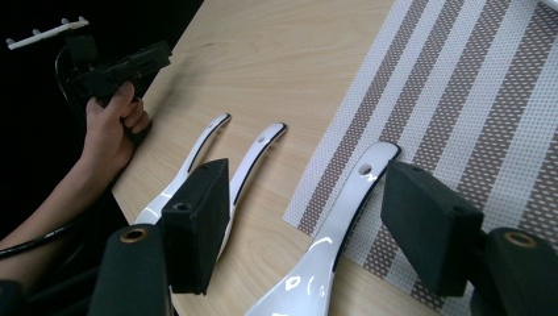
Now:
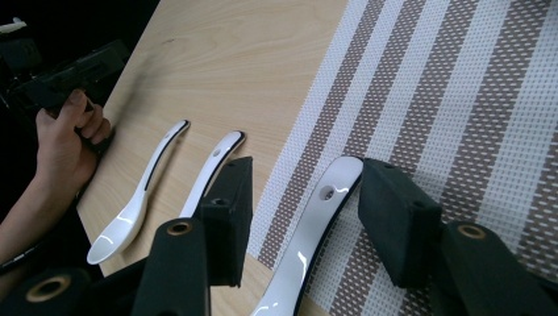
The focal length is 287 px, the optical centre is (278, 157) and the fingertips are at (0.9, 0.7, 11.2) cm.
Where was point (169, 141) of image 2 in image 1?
[211, 131]
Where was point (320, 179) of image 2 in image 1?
[358, 161]
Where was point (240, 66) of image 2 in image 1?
[281, 68]
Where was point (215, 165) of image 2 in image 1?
[258, 152]
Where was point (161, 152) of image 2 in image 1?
[203, 140]
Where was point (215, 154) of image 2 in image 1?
[259, 141]
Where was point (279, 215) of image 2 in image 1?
[319, 190]
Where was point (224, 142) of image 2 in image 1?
[267, 132]
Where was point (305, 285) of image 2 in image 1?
[342, 247]
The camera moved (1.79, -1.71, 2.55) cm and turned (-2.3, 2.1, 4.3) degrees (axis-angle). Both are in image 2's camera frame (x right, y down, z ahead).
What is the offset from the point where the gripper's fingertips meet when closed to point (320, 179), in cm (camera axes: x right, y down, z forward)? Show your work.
Match in image 1: (358, 161)
Lens distortion: small
Corrected for the turn = (358, 161) rotated by (2.3, -2.1, -4.3) degrees = (346, 144)
Disparity in y = 144 - 179 = -35 px
Pixels from centre = 144 - 157 = -13 px
Depth = (focal length * move down - pixels from centre * move ahead) / disparity = (287 * (-1.71) - (-13) * 2.55) / (-35) = (-490.77 - (-33.15)) / (-35) = -457.62 / (-35) = 13.1 cm
Right of the camera = (x - centre x) * depth / focal length = (320 - 278) * 13.1 / 287 = 1.9 cm
Down from the camera = (y - centre y) * depth / focal length = (179 - 157) * 13.1 / 287 = 1.0 cm
Offset = (right, down, depth) - fingertips = (1.9, 1.0, 13.1) - (0.9, 0.7, 11.2) = (1.0, 0.3, 1.9) cm
If I closed now, would that point be between the fingertips? no
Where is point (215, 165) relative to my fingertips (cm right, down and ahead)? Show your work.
Match in image 1: (258, 152)
Lens distortion: small
Corrected for the turn = (258, 152) rotated by (2.3, -2.1, -4.3) degrees = (247, 142)
Disparity in x = 247 - 215 = 32 px
Pixels from centre = 247 - 278 = -31 px
Depth = (focal length * move right - pixels from centre * move ahead) / disparity = (287 * 1.79 - (-31) * 2.55) / 32 = (513.73 - (-79.05)) / 32 = 592.78 / 32 = 18.5 cm
Right of the camera = (x - centre x) * depth / focal length = (215 - 278) * 18.5 / 287 = -4.1 cm
Down from the camera = (y - centre y) * depth / focal length = (165 - 157) * 18.5 / 287 = 0.5 cm
Offset = (right, down, depth) - fingertips = (-4.1, 0.5, 18.5) - (0.9, 0.7, 11.2) = (-5.0, -0.2, 7.3) cm
If I closed now, would that point be between the fingertips? no
